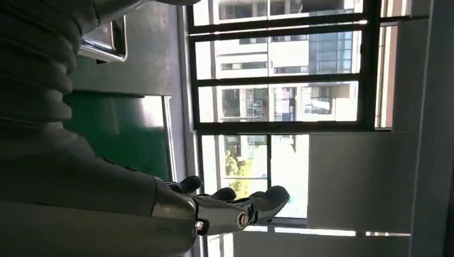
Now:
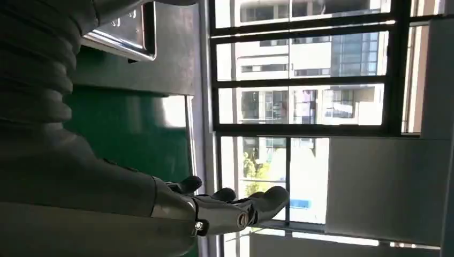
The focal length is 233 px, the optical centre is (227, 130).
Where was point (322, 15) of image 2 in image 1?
[299, 14]
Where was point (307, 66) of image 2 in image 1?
[286, 64]
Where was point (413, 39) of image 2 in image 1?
[383, 39]
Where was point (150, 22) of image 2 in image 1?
[118, 21]
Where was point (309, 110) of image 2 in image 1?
[289, 107]
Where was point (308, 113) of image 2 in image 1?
[287, 110]
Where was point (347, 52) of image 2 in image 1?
[323, 50]
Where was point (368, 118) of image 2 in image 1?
[344, 114]
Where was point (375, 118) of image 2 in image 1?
[351, 114]
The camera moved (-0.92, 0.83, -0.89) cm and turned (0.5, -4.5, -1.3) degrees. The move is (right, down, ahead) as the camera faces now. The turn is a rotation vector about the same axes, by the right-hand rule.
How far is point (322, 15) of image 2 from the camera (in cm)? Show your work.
In image 1: (299, 14)
Lens distortion: small
With the camera's turn undone = (299, 14) rotated by (-0.5, 4.5, 1.3) degrees = (322, 15)
Shift in x = 322 - 322 = 0 px, too small to triangulate
Depth by eye ≈ 264.9 cm
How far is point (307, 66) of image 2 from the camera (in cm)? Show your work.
In image 1: (286, 64)
Lens distortion: small
With the camera's turn undone = (286, 64) rotated by (-0.5, 4.5, 1.3) degrees = (307, 66)
Shift in x = 307 - 307 = 0 px, too small to triangulate
Depth by eye ≈ 274.8 cm
